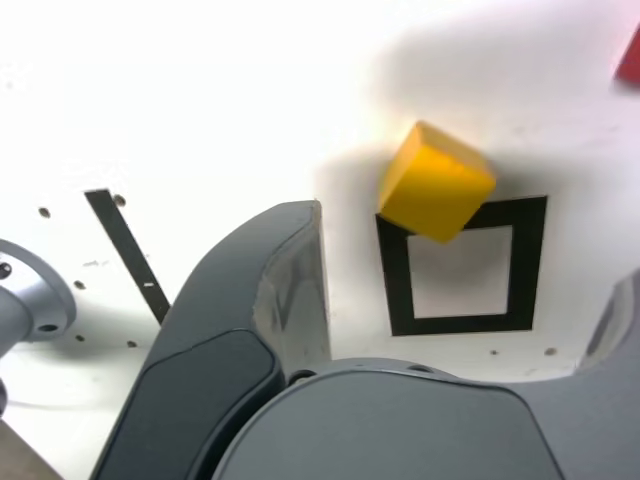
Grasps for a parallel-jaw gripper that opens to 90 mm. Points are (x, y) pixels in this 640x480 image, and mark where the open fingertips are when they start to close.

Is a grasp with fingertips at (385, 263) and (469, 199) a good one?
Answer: No

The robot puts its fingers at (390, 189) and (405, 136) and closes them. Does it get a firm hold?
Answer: No

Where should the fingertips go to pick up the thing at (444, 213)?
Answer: [[354, 195], [511, 135]]

